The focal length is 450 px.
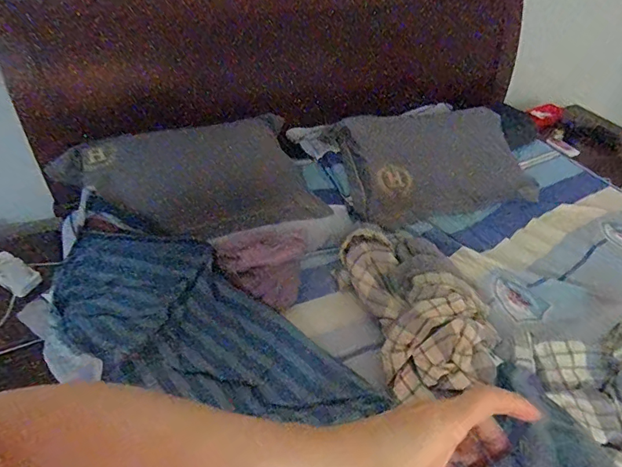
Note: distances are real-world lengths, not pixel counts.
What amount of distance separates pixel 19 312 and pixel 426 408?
1018mm

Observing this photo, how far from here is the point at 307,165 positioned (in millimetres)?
1406

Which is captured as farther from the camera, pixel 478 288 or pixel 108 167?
pixel 478 288

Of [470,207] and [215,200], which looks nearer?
[215,200]

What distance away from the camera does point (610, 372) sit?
3.214 ft

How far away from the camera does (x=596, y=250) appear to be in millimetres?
1331

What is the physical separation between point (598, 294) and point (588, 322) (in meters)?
0.120

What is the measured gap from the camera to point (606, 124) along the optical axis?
1.935m

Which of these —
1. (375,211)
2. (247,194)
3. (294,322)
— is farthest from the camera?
(375,211)

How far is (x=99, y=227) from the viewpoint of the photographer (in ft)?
3.363

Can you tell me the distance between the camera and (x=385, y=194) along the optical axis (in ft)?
4.638

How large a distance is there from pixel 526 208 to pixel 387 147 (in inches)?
19.59

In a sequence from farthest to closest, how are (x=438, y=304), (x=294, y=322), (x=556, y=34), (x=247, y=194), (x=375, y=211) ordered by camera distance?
(x=556, y=34) → (x=375, y=211) → (x=247, y=194) → (x=294, y=322) → (x=438, y=304)

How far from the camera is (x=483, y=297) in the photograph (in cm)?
115.4

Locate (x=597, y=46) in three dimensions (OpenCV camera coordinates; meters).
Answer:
(1.231, -0.806, 1.918)

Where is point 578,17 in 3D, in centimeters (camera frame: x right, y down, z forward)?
(112.5, -90.8, 187.7)

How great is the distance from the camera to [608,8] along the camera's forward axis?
1.833 meters

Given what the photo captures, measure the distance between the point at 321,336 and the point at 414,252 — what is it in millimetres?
332

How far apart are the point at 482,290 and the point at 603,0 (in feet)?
4.832

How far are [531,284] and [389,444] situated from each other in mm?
1121

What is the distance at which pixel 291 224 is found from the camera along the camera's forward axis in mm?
1222

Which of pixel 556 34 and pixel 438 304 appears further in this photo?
pixel 556 34

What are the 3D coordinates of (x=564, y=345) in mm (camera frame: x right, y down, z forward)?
(586, 257, 1029)
